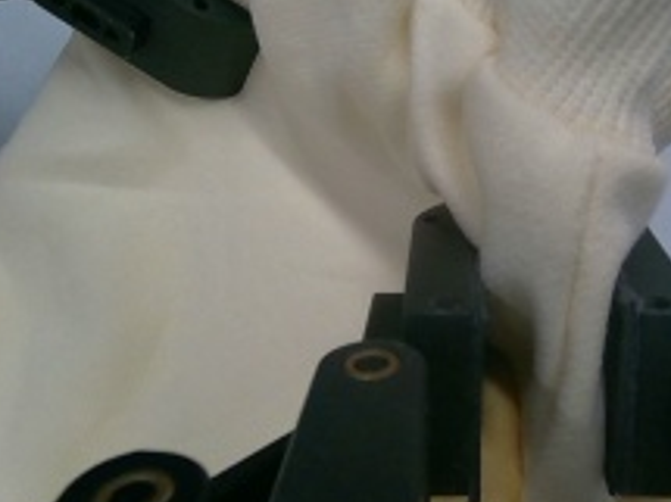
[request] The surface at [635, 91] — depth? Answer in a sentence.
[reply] It's about 7.2 cm away.
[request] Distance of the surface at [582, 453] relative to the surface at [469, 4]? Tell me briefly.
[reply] Looks like 5.9 cm.
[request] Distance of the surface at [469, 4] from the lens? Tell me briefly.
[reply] Depth: 8.2 cm.
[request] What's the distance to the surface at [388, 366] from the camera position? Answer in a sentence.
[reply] The surface at [388, 366] sits about 7.1 cm away.
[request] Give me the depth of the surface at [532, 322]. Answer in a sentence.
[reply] It's 8.2 cm away.
